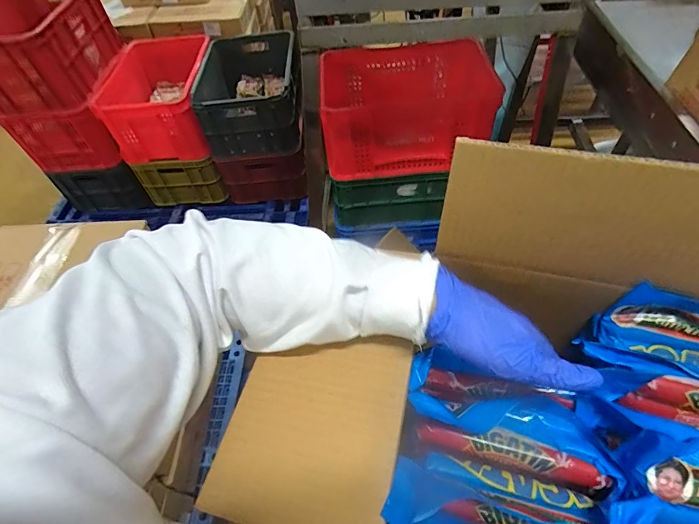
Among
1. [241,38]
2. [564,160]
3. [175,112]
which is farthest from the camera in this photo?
[241,38]

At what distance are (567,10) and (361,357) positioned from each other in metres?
0.747

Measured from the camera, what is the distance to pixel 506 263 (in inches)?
14.10

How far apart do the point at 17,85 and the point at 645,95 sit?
1813mm

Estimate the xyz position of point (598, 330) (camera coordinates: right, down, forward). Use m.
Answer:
(0.234, 0.065, 0.368)

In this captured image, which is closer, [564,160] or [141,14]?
[564,160]

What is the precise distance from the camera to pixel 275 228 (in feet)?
0.945

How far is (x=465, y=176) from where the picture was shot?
296mm

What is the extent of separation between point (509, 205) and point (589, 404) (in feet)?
0.548

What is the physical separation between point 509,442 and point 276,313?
0.210 m

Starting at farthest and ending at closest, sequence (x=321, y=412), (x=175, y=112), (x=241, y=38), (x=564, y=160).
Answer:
(x=241, y=38), (x=175, y=112), (x=321, y=412), (x=564, y=160)

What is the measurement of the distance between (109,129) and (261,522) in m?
1.575

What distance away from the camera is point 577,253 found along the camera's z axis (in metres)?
0.327

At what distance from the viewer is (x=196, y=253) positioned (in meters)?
0.260

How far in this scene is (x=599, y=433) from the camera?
31.6cm

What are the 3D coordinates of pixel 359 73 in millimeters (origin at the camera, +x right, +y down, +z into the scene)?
(35, -639, 1333)

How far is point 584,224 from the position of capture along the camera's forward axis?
0.304 m

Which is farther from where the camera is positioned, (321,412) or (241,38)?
(241,38)

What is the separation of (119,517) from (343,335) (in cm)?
17.4

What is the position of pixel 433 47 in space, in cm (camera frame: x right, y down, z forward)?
(28.1, -71.4, 130.7)

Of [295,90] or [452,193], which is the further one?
[295,90]

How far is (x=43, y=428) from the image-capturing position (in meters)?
0.152

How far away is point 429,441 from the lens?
0.323 m
